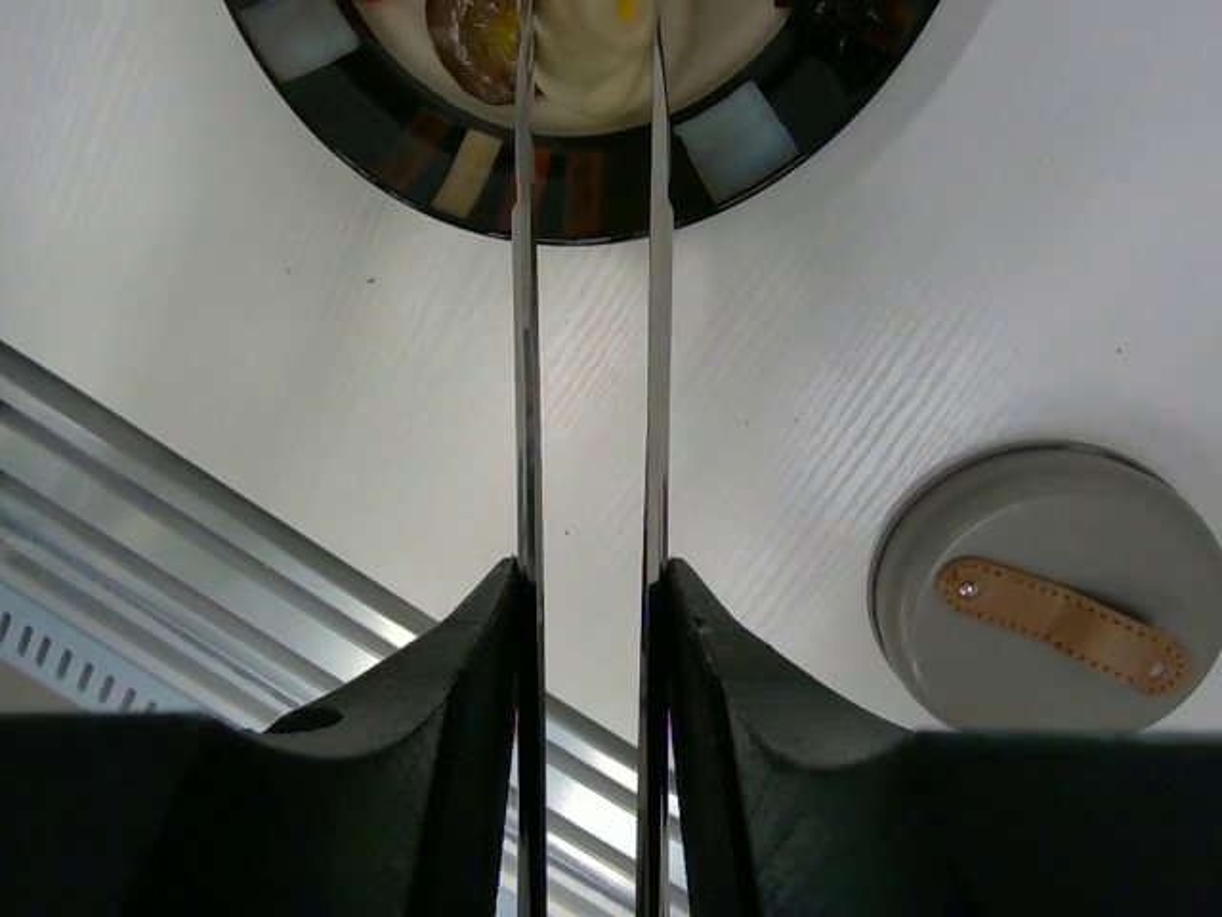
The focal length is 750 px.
Query: Determine the vector, in m, from the camera's origin to the grey lid, with components along x right, y up, z backward.
Result: (0.145, -0.016, -0.230)
Query: position of the orange-brown handle wrt camera, x right, y up, z backward, units m?
Result: (0.159, -0.057, -0.231)
